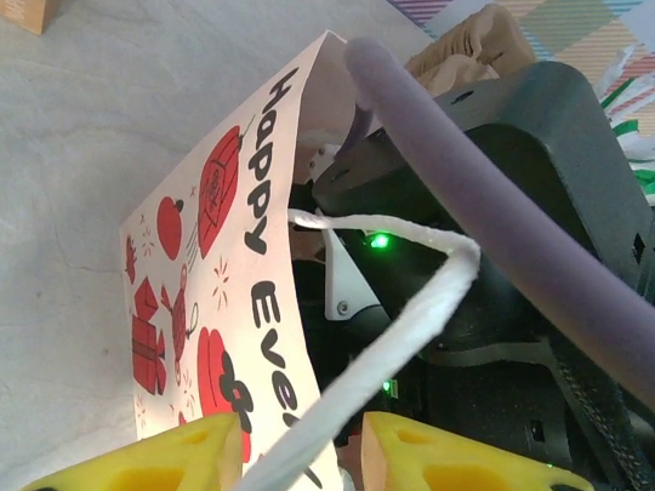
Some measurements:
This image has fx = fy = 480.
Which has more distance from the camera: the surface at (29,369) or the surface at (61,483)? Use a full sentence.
Of the surface at (61,483) and the surface at (29,369), the more distant from the viewpoint is the surface at (29,369).
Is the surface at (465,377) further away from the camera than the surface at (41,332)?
no
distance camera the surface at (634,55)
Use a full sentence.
Looking through the camera, the surface at (634,55) is about 70.0 cm away.
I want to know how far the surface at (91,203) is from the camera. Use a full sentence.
The distance between the lens and the surface at (91,203) is 35.1 cm.
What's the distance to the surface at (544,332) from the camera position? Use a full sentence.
The z-distance from the camera to the surface at (544,332) is 12.4 cm.
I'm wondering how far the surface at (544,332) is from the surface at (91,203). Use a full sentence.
A straight line from the surface at (91,203) to the surface at (544,332) would be 33.1 cm long.
